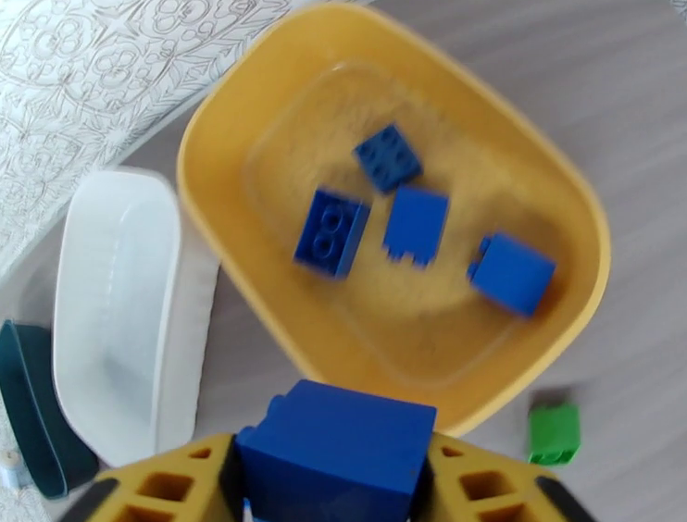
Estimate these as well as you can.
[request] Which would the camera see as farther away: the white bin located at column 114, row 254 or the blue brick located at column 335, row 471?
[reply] The white bin
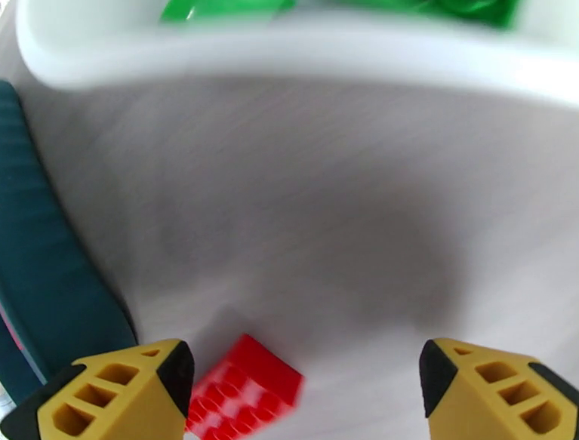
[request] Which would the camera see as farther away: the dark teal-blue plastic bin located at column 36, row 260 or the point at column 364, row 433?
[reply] The point at column 364, row 433
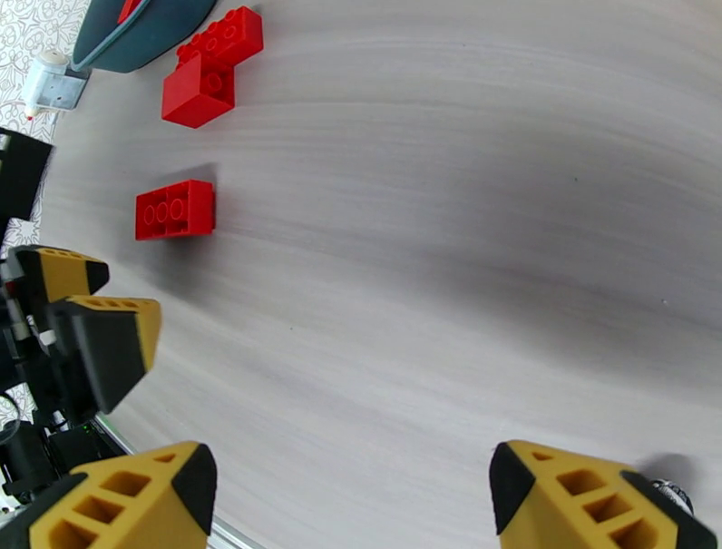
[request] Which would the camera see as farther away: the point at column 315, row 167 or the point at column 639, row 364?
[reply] The point at column 315, row 167
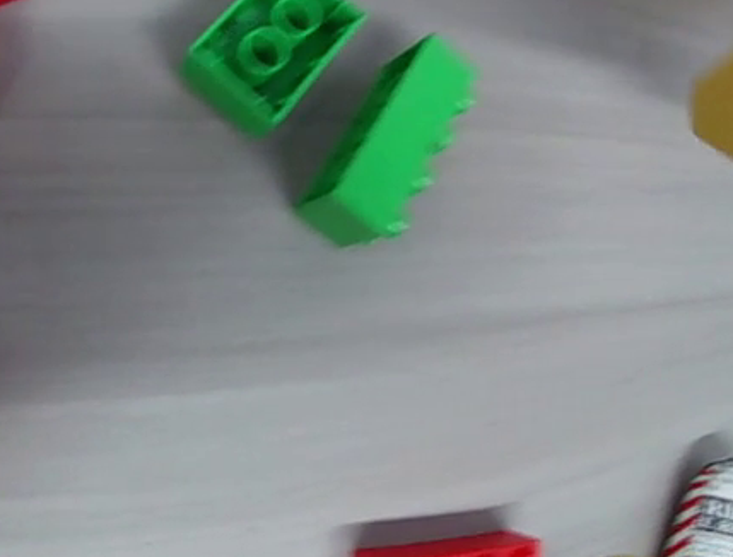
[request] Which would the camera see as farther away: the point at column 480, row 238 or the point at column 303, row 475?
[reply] The point at column 480, row 238
